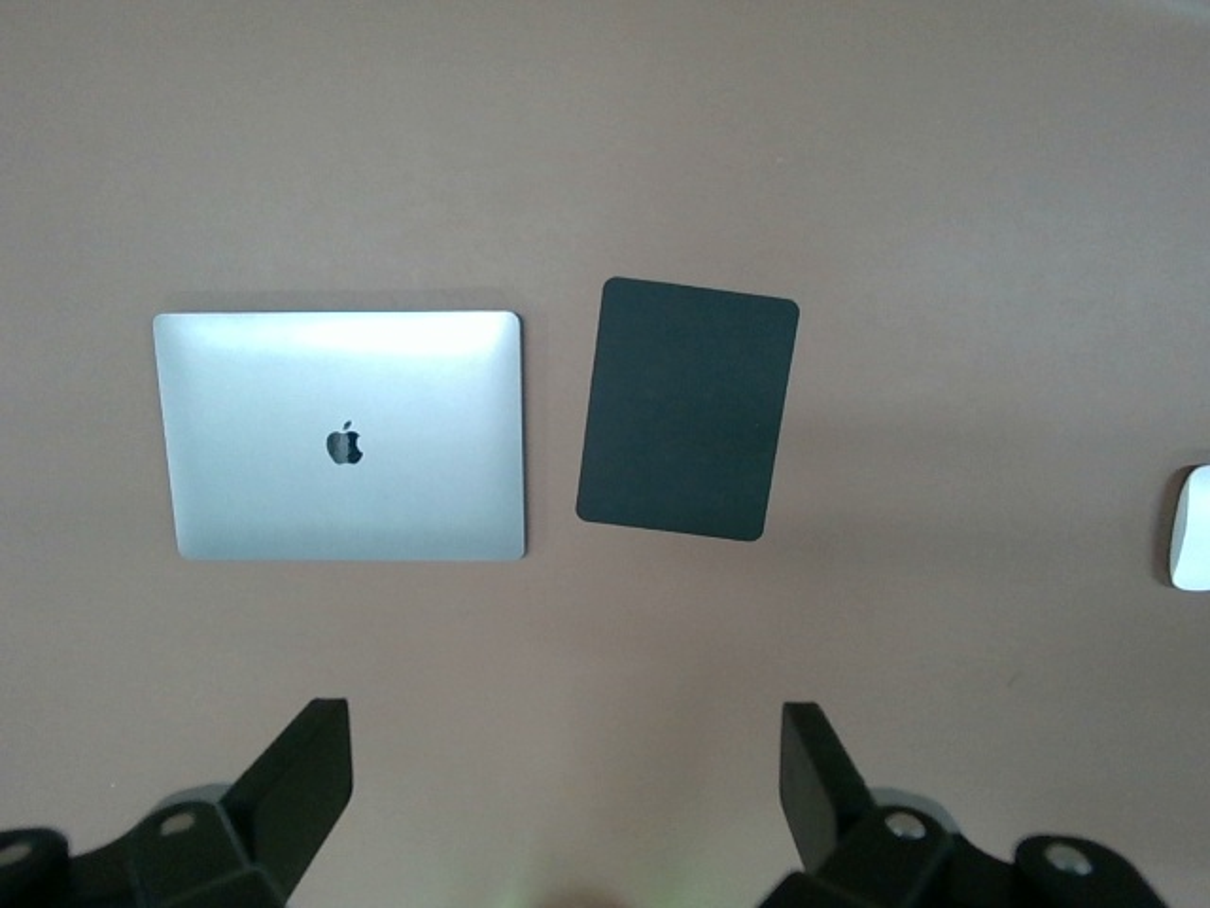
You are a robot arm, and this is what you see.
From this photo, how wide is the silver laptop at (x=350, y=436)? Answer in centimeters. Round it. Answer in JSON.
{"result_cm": 21}
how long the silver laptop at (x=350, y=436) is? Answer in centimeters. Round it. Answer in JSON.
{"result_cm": 30}
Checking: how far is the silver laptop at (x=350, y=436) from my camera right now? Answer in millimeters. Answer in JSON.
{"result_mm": 616}
